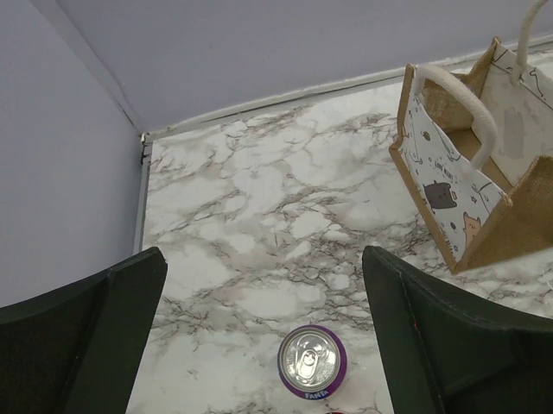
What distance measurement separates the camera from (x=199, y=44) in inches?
22.01

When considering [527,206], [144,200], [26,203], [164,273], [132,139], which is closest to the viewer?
[164,273]

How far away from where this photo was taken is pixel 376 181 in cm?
51.3

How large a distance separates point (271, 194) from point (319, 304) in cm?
18.9

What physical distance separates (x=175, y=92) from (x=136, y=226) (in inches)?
10.16

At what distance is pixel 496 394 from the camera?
0.063 m

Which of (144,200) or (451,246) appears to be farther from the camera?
(144,200)

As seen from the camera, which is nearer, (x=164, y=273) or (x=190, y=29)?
(x=164, y=273)

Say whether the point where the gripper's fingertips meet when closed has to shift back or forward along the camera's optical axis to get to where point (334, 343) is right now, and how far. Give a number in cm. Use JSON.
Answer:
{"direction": "forward", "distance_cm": 15.4}

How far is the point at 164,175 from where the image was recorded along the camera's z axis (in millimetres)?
603

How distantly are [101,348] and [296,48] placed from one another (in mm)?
592

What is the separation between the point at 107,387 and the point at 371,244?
0.406 m

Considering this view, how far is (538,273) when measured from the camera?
0.404 metres

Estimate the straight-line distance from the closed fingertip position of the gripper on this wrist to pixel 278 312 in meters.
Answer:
0.313

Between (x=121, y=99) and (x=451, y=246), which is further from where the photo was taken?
(x=121, y=99)

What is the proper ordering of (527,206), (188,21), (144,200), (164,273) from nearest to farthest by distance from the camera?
(164,273), (527,206), (188,21), (144,200)

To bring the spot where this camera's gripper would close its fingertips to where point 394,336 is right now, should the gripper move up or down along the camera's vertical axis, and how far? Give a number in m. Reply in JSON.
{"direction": "down", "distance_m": 0.023}

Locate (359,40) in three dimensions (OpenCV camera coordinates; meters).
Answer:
(0.140, -0.298, 0.586)

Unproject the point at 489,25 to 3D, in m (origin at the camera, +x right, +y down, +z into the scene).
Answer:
(0.368, -0.327, 0.588)

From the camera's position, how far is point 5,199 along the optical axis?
1.167ft

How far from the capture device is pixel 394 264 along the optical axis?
0.381 ft

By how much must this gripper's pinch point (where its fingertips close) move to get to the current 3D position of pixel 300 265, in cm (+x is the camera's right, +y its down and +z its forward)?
(3.6, 5.6, 31.9)

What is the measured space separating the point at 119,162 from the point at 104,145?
4.4 cm

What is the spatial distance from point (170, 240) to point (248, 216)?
12.8 cm

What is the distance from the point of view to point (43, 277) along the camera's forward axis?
383 millimetres

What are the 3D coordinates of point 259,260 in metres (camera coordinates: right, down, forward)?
(-0.029, 0.069, 0.485)

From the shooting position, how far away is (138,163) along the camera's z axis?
65.6cm
